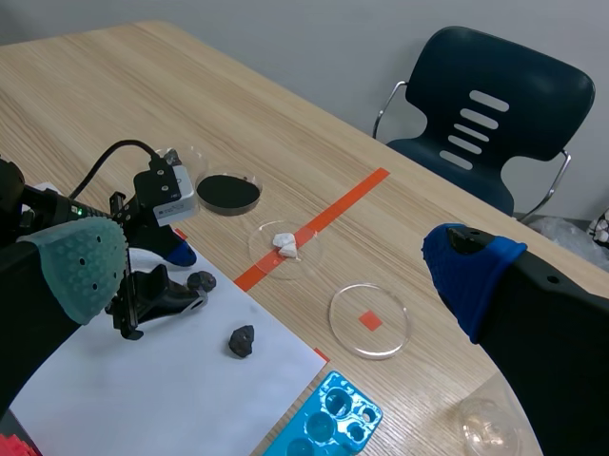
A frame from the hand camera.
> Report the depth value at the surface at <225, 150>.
approx. 0.569 m
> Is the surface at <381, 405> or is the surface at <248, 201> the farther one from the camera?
the surface at <248, 201>
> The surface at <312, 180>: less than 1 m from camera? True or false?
true
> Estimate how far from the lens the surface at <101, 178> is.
approx. 0.486 m
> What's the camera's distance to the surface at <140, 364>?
approx. 0.337 m
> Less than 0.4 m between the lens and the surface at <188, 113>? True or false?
false
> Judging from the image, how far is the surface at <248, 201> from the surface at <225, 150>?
approx. 0.123 m
